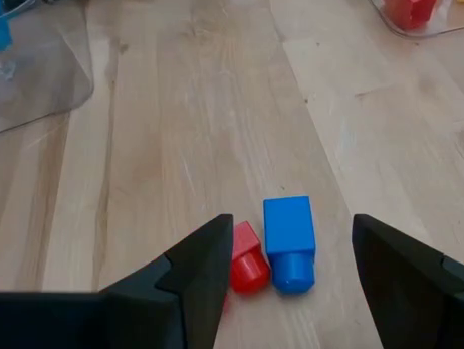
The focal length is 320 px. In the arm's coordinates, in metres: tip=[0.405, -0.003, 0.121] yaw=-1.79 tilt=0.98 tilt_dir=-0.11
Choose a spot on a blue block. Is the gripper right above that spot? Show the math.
Blue block: at (290, 239)
Where the gripper would land: (309, 308)
Error right in the picture ≈ -0.009 m
Error up in the picture ≈ 0.034 m
Picture right, in the arm's axes = (cos(yaw), sin(yaw)) = (cos(-1.79), sin(-1.79)) = (-0.217, -0.976)
Picture up, in the arm's axes = (-sin(yaw), cos(yaw)) = (0.976, -0.217)
Move = error right × picture right + error up × picture up = -0.009 × (-0.217, -0.976) + 0.034 × (0.976, -0.217) = (0.035, 0.001) m
Target = tip + move = (0.405, -0.003) + (0.035, 0.001) = (0.440, -0.002) m
Length of the move = √(0.035² + 0.001²) = 0.035 m
Lined up (within 0.02 m)? 0.035 ≥ 0.02, so no
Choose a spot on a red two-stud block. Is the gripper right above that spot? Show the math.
Red two-stud block: at (250, 275)
Where the gripper would land: (309, 308)
Error right in the picture ≈ -0.035 m
Error up in the picture ≈ 0.015 m
Picture right, in the arm's axes = (cos(yaw), sin(yaw)) = (cos(-1.79), sin(-1.79)) = (-0.217, -0.976)
Picture up, in the arm's axes = (-sin(yaw), cos(yaw)) = (0.976, -0.217)
Move = error right × picture right + error up × picture up = -0.035 × (-0.217, -0.976) + 0.015 × (0.976, -0.217) = (0.022, 0.031) m
Target = tip + move = (0.405, -0.003) + (0.022, 0.031) = (0.427, 0.028) m
Length of the move = √(0.022² + 0.031²) = 0.038 m
Lined up (within 0.02 m)? 0.038 ≥ 0.02, so no
